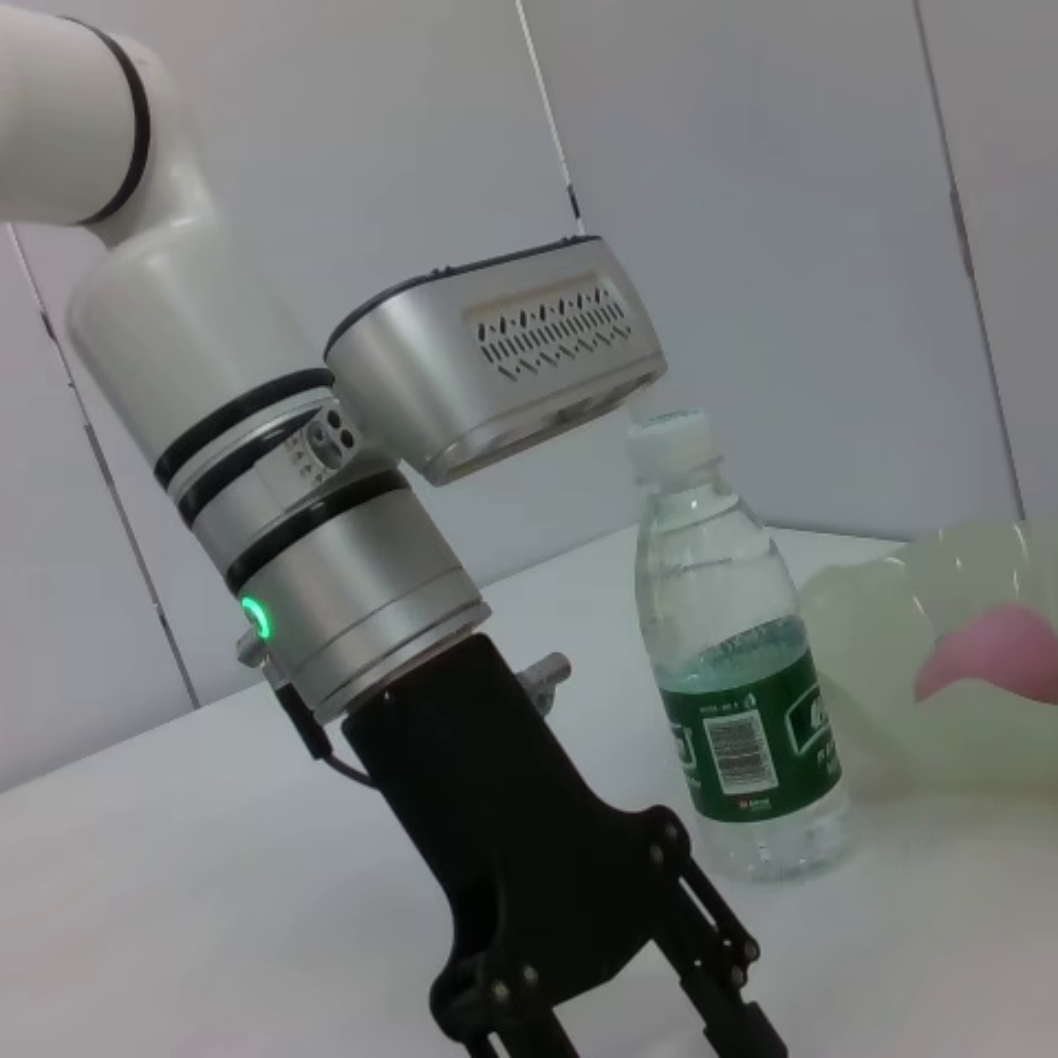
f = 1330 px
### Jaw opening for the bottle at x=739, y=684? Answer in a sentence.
The physical width of the bottle at x=739, y=684 comes out to 0.06 m.

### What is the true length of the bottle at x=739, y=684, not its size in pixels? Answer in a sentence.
Judging from the image, the bottle at x=739, y=684 is about 0.18 m long.

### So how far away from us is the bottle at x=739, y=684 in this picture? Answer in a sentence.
The bottle at x=739, y=684 lies at roughly 0.48 m from the camera.

